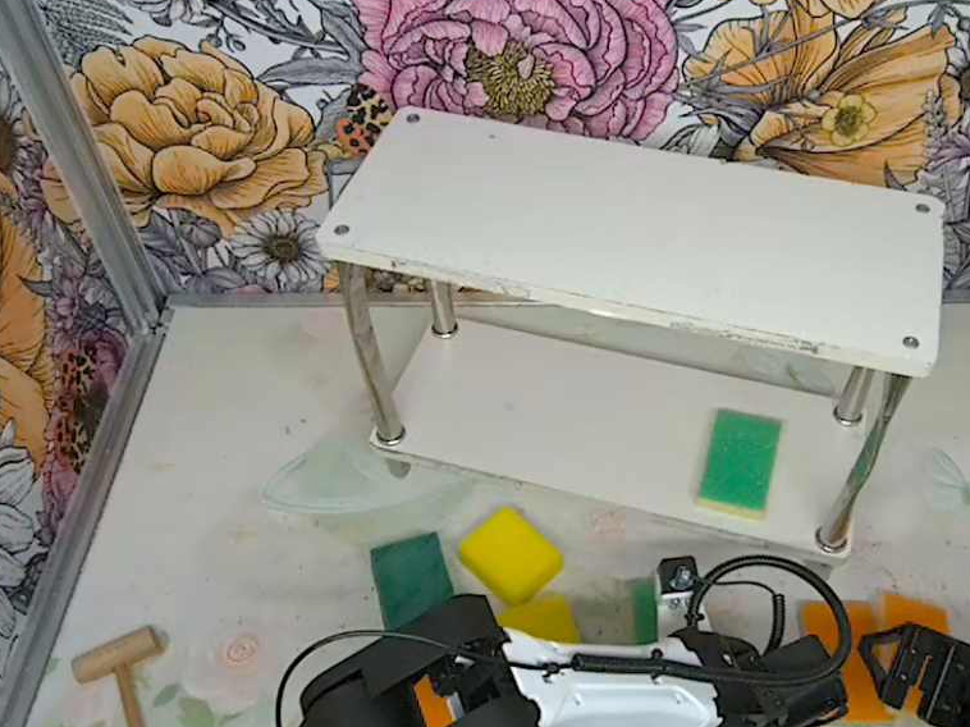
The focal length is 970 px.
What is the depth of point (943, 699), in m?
0.73
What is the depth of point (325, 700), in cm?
52.5
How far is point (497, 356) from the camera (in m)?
1.13
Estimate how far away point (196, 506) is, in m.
1.05
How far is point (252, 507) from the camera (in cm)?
104.9
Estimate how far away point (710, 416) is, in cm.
103.6
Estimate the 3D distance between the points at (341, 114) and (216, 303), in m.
0.35
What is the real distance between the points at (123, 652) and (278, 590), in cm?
14.9
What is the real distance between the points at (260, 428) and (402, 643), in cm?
65.7
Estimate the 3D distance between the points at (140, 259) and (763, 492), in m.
0.82
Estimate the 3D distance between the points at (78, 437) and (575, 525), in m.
0.59
